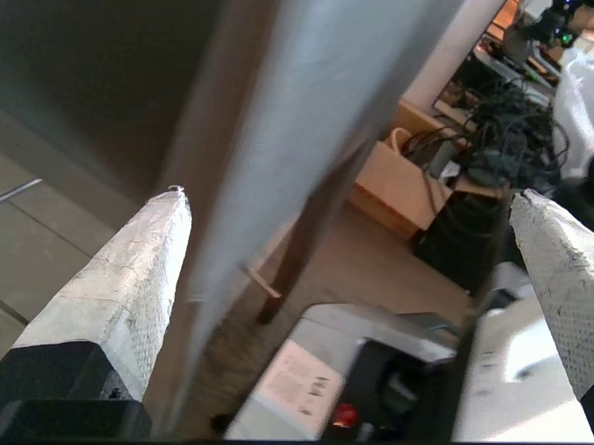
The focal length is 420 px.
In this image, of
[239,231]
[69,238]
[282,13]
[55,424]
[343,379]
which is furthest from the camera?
[69,238]

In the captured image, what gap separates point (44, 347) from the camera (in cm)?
7.6

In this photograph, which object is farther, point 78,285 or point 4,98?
point 4,98

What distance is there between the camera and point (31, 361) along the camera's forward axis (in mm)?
73

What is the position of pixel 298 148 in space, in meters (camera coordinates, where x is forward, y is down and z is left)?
(0.245, -0.043, -0.001)

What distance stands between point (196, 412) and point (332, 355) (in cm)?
29.3

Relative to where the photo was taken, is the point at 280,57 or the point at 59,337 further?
the point at 280,57

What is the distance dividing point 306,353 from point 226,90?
0.488 m

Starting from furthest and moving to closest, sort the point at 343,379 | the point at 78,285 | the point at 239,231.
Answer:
the point at 343,379, the point at 239,231, the point at 78,285

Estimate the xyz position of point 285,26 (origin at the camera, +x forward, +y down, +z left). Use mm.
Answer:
(148, -69, 4)

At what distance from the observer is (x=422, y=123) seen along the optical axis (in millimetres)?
1211

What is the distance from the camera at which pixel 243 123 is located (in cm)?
17.6

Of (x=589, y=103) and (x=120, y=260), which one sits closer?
(x=120, y=260)

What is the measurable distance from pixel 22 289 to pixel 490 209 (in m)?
1.003

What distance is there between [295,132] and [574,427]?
0.882ft

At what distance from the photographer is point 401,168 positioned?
1078 millimetres

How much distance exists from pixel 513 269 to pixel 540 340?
6.52 inches

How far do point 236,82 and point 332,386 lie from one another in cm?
50.3

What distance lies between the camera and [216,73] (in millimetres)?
174

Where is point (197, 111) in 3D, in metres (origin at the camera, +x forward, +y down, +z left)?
(0.193, -0.050, 0.045)

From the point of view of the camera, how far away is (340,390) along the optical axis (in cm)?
57.9

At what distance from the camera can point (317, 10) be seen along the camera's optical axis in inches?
6.05

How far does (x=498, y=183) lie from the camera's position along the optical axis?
3.325 ft
